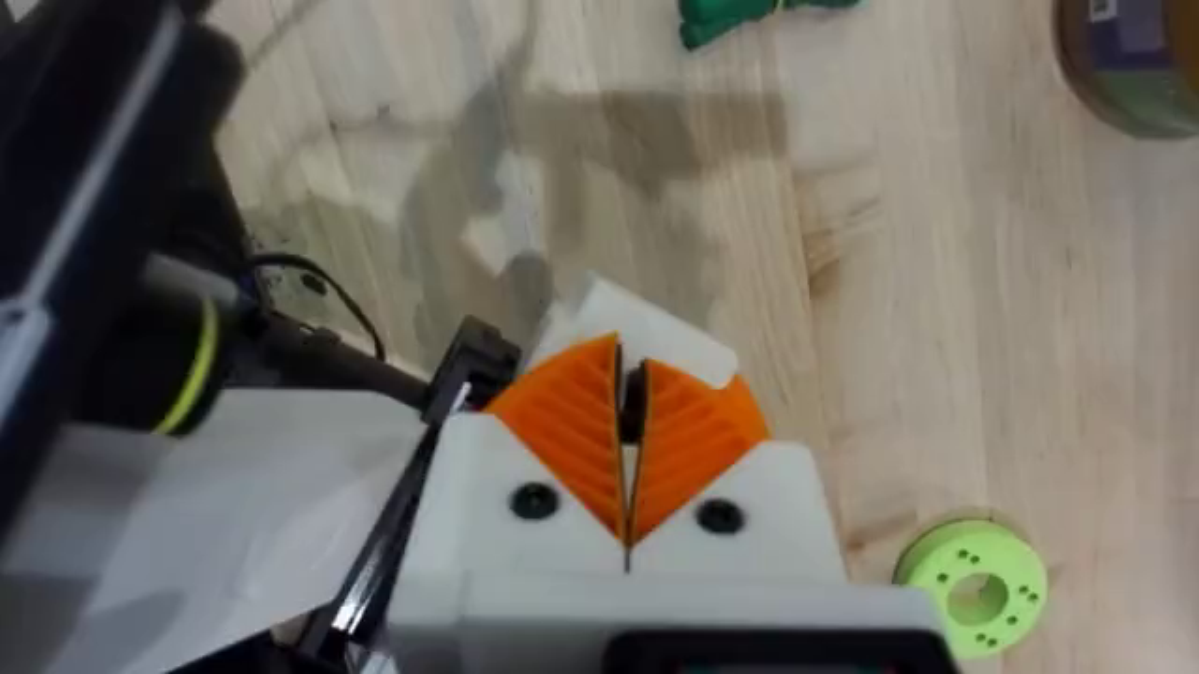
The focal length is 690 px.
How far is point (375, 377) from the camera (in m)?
0.216
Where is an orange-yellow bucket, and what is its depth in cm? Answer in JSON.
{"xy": [1143, 68], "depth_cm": 29.9}
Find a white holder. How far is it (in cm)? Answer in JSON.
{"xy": [628, 313], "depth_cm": 16.7}
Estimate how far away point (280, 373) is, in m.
0.210
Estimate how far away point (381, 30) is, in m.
0.339
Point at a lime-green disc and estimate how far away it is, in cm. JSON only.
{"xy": [967, 573], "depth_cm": 40.9}
